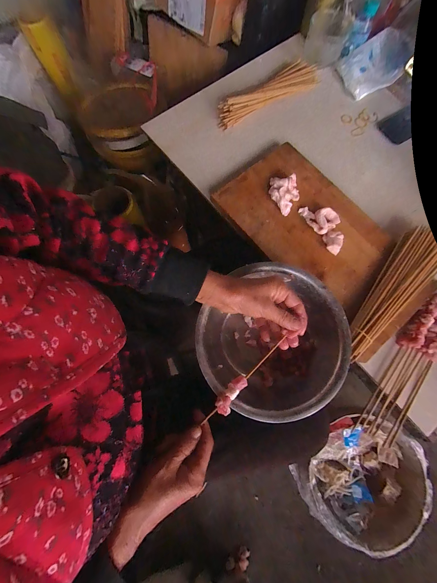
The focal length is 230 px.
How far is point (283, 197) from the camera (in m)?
0.42
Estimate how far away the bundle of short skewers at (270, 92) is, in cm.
50.1
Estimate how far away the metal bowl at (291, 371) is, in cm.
37.5
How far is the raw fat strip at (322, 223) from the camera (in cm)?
42.4
